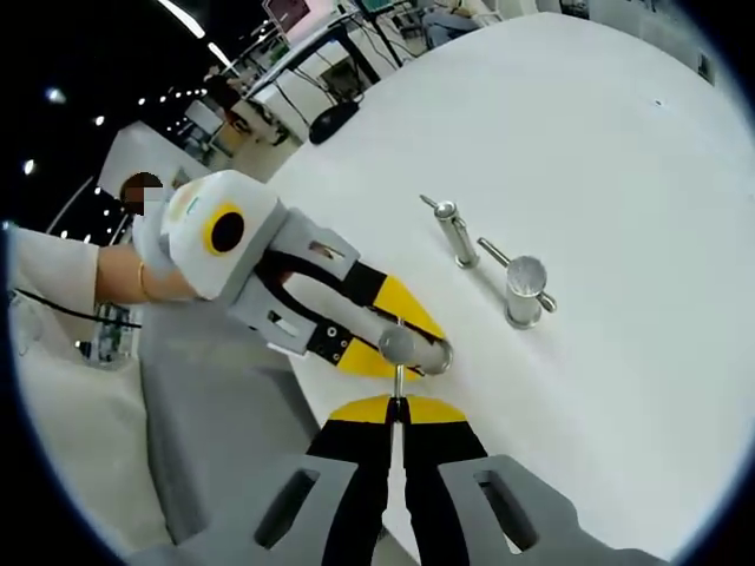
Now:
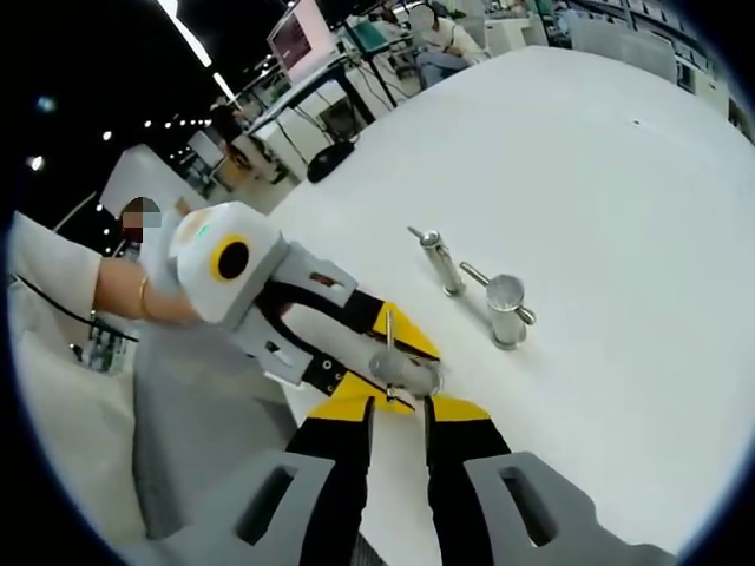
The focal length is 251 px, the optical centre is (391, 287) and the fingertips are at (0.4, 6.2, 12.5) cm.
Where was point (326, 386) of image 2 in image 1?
[331, 354]
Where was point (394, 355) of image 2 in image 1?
[404, 333]
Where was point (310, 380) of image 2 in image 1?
[315, 349]
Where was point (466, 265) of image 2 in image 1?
[484, 241]
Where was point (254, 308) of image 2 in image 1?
[253, 277]
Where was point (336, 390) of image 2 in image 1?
[342, 359]
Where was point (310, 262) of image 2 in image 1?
[311, 230]
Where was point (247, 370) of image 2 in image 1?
[250, 340]
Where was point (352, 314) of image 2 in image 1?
[352, 288]
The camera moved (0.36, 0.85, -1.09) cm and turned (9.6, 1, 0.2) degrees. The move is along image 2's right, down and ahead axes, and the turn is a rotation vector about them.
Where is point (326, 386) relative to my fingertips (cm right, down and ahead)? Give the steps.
Same point in image 1: (331, 354)
Lens distortion: too large to triangulate
Depth ≈ 13.6 cm
Right of the camera ≈ -3.8 cm
Down from the camera ≈ 5.8 cm
Offset = (right, down, depth) - fingertips = (-3.8, 5.8, 13.6) - (0.4, 6.2, 12.5) = (-4.2, -0.4, 1.1) cm
Between the fingers? maybe
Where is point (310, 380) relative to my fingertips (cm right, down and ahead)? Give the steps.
Same point in image 1: (315, 349)
Lens distortion: too large to triangulate
Depth ≈ 13.7 cm
Right of the camera ≈ -4.8 cm
Down from the camera ≈ 5.6 cm
Offset = (right, down, depth) - fingertips = (-4.8, 5.6, 13.7) - (0.4, 6.2, 12.5) = (-5.2, -0.6, 1.2) cm
Between the fingers? no
